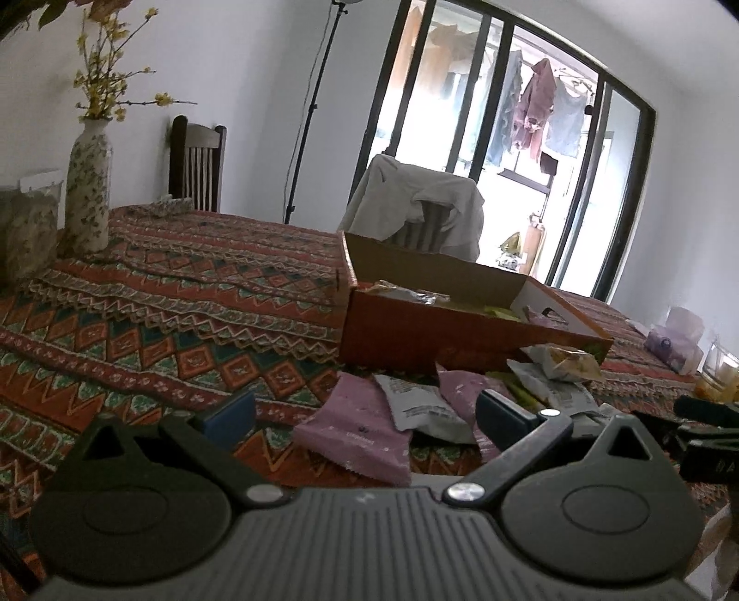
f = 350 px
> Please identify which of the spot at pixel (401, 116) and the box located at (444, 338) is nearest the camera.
Weighing the spot at pixel (401, 116) against the box located at (444, 338) for camera distance, the nearer is the box located at (444, 338).
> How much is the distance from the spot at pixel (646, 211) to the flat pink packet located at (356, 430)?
Measured in 3D, the distance from the spot at pixel (646, 211) to the flat pink packet located at (356, 430) is 322.0 cm.
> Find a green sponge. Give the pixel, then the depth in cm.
The camera can't see the green sponge from here.
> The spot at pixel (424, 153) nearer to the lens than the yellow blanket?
I can't answer that: there isn't a yellow blanket in the photo.
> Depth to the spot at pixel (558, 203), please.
The distance between the lens and the spot at pixel (558, 203) is 355.7 cm.
